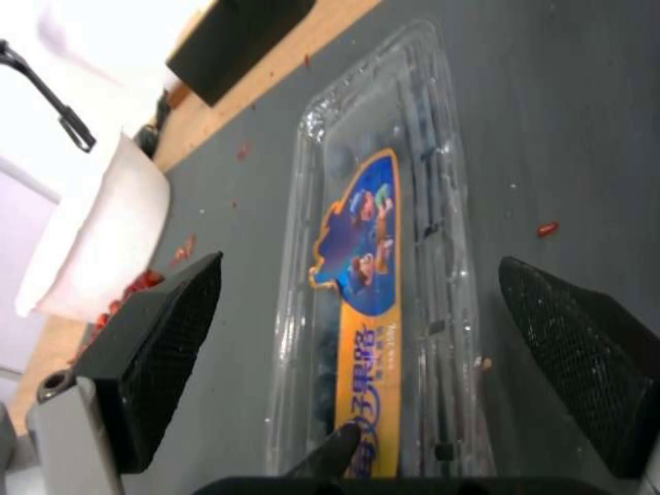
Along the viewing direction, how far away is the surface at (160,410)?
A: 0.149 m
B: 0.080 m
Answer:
B
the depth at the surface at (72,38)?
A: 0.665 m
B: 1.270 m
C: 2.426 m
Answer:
A
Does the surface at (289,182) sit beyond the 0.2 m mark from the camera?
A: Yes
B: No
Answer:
A
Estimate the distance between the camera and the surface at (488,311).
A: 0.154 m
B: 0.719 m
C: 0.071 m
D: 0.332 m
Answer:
A
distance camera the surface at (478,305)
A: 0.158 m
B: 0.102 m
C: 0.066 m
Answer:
A
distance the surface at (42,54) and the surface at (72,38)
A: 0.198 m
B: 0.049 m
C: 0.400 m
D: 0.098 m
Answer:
D
